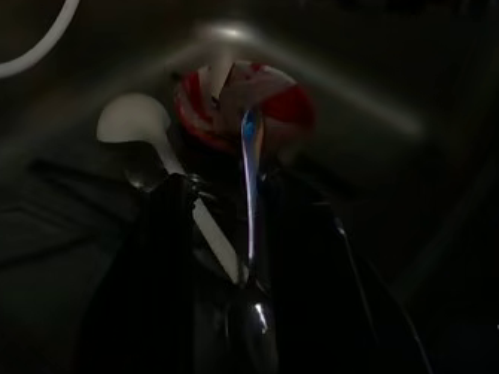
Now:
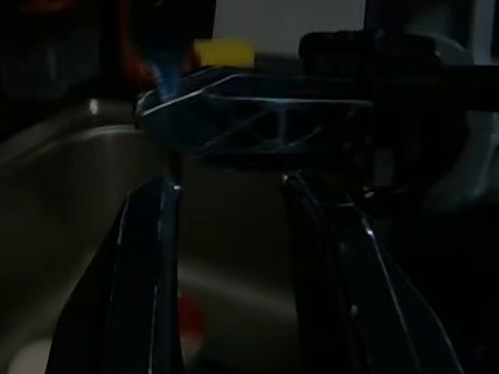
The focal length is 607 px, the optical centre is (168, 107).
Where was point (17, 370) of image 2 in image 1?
[109, 116]
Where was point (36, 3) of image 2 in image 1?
out of view
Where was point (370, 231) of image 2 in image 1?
on the gripper
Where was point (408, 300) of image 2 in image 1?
on the gripper
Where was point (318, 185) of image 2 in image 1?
on the gripper
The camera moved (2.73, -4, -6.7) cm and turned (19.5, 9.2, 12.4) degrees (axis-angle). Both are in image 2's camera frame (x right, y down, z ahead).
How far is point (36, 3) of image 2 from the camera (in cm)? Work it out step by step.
Match in image 1: out of view, so can't triangulate
Depth by eye: about 72.4 cm
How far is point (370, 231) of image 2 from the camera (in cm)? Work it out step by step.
Match in image 1: it moves with the camera, so can't triangulate
Depth by eye: about 8.6 cm
